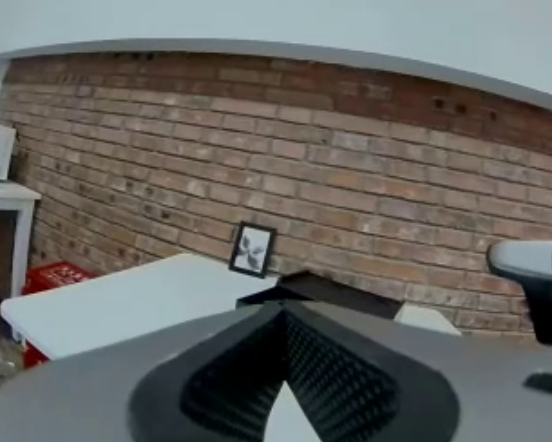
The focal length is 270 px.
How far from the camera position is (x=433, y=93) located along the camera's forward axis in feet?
2.36

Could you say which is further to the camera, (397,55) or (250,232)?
(250,232)

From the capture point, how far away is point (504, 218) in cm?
70.3

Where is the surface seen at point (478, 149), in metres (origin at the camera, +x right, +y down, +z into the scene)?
(0.626, -0.193, 0.705)

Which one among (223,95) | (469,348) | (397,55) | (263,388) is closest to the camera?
(469,348)

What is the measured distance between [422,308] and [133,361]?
864mm

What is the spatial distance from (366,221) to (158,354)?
766 millimetres

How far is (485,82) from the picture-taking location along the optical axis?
0.59 m

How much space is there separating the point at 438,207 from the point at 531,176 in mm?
347

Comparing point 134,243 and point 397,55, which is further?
point 134,243

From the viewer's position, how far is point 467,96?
697 millimetres

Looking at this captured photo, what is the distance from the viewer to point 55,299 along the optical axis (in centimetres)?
39.4

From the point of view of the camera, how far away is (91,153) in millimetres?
963

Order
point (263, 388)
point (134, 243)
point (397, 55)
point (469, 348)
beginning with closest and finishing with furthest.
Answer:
point (469, 348) < point (263, 388) < point (397, 55) < point (134, 243)

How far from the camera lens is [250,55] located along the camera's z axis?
820 millimetres

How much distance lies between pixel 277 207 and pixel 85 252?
2.610 ft

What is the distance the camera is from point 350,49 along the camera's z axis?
0.63 m

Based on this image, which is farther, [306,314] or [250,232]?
[250,232]

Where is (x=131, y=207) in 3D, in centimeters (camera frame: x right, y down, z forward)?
(-52.4, -3.4, 93.0)

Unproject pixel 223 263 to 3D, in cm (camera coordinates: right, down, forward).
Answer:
(-16.3, 13.6, 86.4)

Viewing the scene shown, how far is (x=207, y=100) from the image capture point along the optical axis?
85.7 cm

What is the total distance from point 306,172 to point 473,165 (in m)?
0.52

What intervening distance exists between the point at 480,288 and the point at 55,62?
2.03 meters
